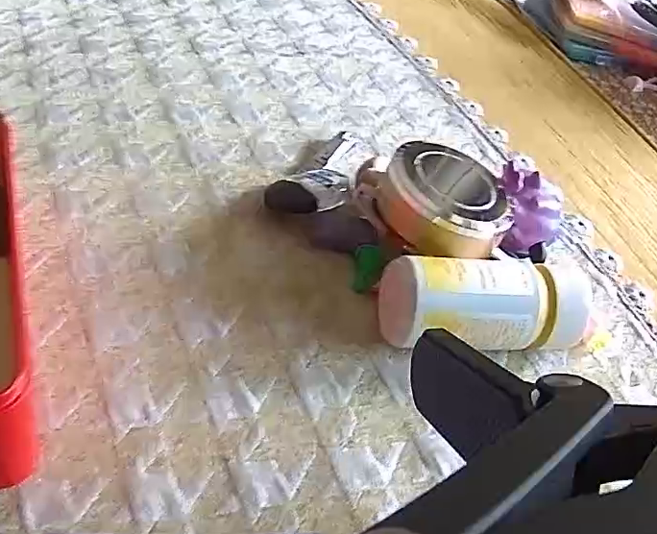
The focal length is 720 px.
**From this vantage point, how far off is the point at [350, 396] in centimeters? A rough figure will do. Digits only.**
34

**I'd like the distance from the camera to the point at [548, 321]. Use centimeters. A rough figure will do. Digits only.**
35

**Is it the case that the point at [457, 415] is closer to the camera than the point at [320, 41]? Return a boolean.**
true

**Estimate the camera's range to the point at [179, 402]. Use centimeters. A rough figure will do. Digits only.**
31

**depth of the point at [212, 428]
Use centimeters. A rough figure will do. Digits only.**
31

